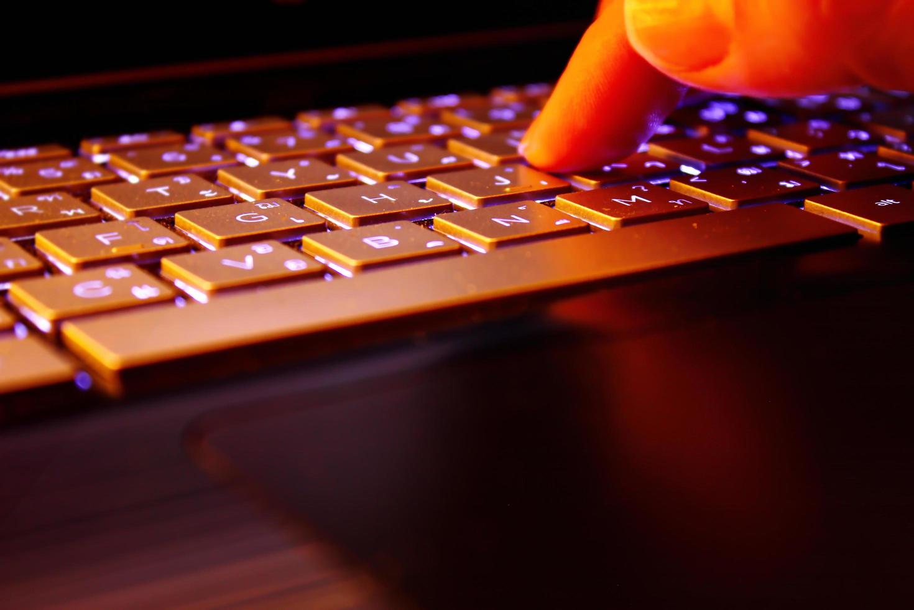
Tip to tip, the letter j key at column 497, row 185 measures about nineteen millimetres.
The longest measurement of the keyboard key at column 418, row 292 is around eighty-one millimetres.
The distance from the camera to the keyboard key at column 418, row 292 comes out to one hundred sixty millimetres.
